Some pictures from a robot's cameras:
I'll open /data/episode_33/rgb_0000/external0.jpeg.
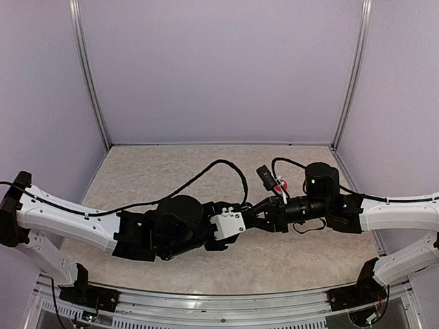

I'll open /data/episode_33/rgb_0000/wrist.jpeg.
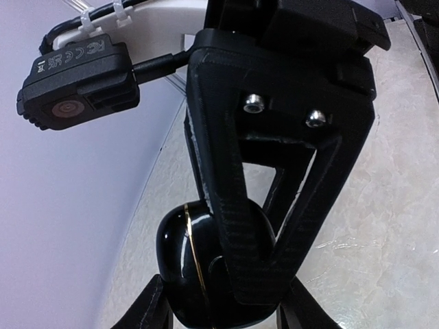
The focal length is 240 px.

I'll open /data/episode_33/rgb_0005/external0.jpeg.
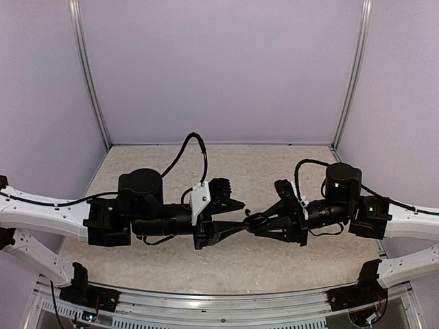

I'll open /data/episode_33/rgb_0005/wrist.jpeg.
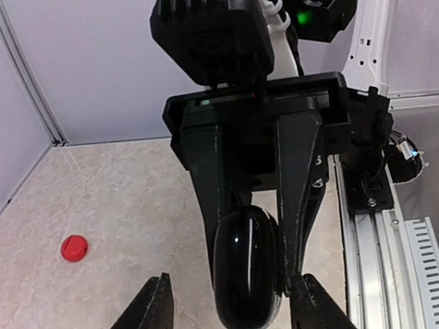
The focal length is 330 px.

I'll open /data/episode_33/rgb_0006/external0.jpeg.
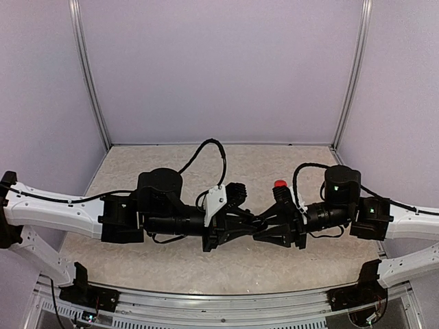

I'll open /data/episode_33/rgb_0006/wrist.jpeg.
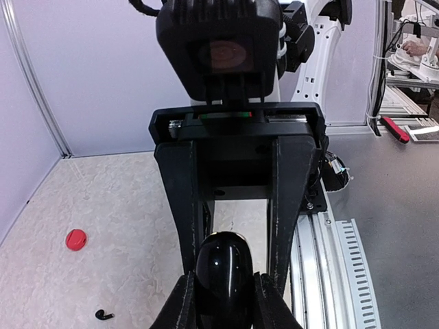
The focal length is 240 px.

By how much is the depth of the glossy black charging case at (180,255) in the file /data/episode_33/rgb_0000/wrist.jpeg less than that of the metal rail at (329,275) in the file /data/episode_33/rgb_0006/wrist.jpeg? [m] 0.24 m
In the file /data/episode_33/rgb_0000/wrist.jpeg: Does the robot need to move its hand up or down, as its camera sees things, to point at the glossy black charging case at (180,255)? Up
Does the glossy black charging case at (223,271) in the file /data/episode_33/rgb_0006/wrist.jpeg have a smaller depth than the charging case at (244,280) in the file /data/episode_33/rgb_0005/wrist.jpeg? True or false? True
